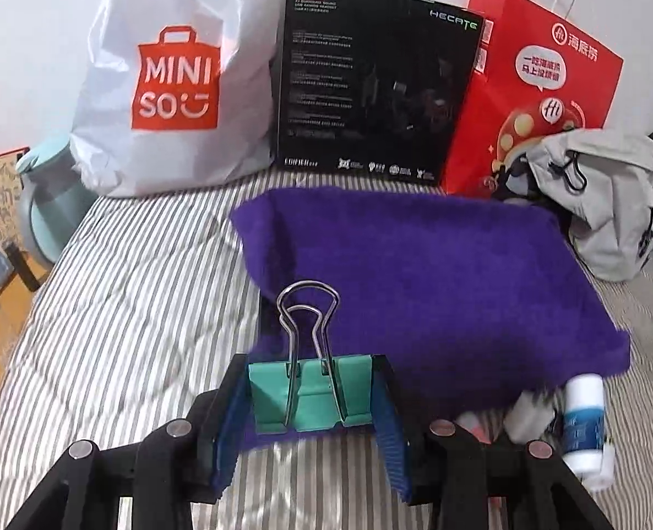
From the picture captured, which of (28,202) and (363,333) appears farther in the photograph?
(28,202)

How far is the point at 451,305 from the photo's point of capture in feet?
0.920

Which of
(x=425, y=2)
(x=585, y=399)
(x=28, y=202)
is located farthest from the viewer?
(x=28, y=202)

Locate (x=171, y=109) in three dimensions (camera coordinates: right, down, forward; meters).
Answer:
(-0.141, -0.145, 0.265)

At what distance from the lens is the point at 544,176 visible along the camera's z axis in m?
0.332

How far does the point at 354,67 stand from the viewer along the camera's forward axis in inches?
12.36

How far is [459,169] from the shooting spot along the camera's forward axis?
39.2 cm

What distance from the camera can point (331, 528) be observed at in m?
0.156

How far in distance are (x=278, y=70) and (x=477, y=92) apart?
0.728ft

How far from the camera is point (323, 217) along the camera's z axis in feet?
1.060

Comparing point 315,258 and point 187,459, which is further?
point 315,258

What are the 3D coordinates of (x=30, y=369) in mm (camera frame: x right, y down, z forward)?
(-245, 85, 190)

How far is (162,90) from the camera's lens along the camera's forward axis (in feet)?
0.828

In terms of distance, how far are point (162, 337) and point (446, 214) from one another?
29.8cm

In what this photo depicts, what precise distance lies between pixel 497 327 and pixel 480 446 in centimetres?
23.4

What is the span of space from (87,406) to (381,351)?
225mm

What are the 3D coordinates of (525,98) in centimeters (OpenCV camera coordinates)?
(23.2, -19.4, 30.7)

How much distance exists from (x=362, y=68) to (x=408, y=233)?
0.183 meters

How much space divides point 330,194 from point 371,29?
0.600 ft

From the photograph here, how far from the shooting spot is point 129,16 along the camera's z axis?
209mm

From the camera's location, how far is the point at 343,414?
10.9 centimetres

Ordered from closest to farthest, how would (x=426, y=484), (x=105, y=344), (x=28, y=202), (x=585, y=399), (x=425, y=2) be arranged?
(x=426, y=484), (x=585, y=399), (x=105, y=344), (x=425, y=2), (x=28, y=202)

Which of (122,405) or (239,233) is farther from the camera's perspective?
(239,233)
